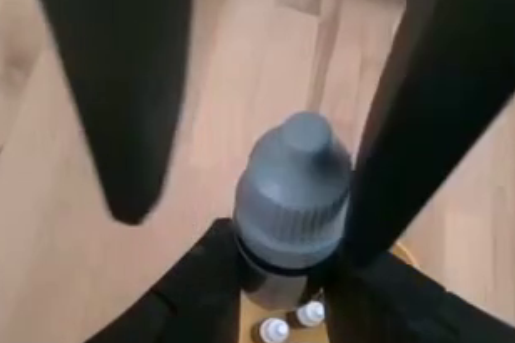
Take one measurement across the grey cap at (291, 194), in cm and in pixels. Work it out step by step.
Physical size ~ 2.6 cm
Endpoints: (281, 267), (304, 113)
Size in the image = sqrt((304 - 281)**2 + (267 - 113)**2) = 156 px
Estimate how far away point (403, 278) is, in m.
0.077
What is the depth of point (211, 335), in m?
0.068
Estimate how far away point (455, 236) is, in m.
0.476
